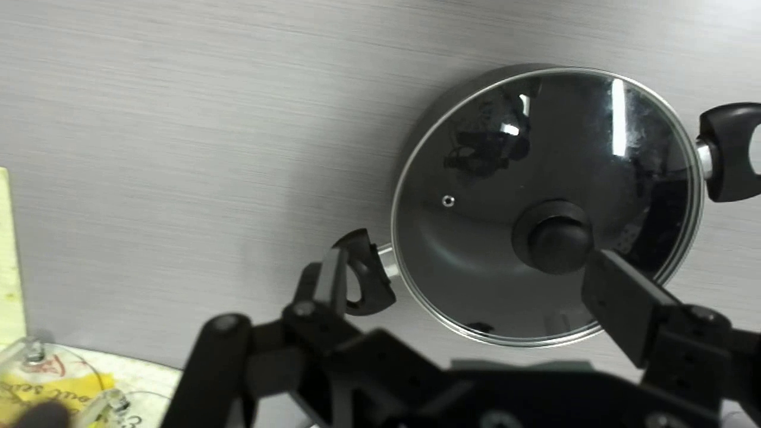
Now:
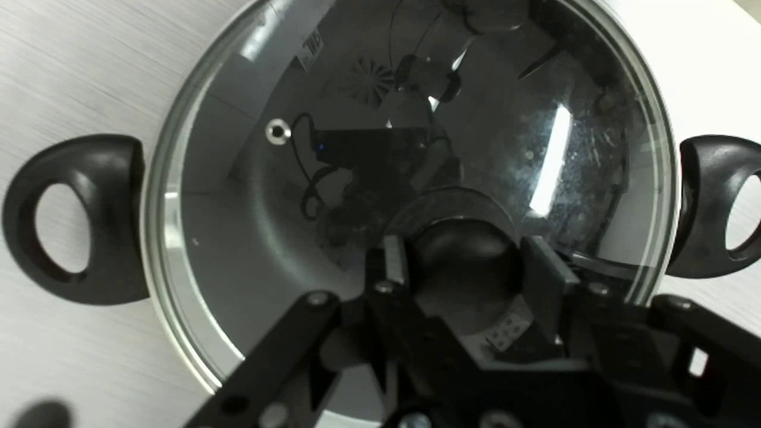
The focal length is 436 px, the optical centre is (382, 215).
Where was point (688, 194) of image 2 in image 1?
[714, 149]
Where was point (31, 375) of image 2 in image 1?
hidden
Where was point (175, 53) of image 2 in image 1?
[349, 158]
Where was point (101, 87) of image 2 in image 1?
[316, 191]
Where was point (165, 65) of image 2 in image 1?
[346, 167]
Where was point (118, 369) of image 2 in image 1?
hidden
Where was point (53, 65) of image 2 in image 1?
[290, 189]
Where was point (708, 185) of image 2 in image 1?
[725, 141]
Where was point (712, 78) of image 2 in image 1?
[738, 26]
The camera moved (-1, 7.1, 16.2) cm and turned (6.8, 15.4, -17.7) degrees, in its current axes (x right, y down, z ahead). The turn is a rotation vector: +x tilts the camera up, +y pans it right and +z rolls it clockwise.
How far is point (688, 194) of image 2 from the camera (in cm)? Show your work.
In image 1: (714, 149)
Lens distortion: small
Without the rotation = (714, 149) rotated by (-6.8, -15.4, 17.7) degrees = (555, 279)
Shift in x = 555 - 688 = -133 px
Pixels from centre = 555 - 382 = 173 px
Depth = (focal length * move right - pixels from centre * move ahead) / shift = (436 * (-1) - 173 * 16.2) / (-133) = (-436 - 2802.6) / (-133) = -3238.6 / (-133) = 24.4 cm
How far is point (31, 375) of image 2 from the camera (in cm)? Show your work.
In image 1: hidden, so can't triangulate
Depth ≈ 33.8 cm
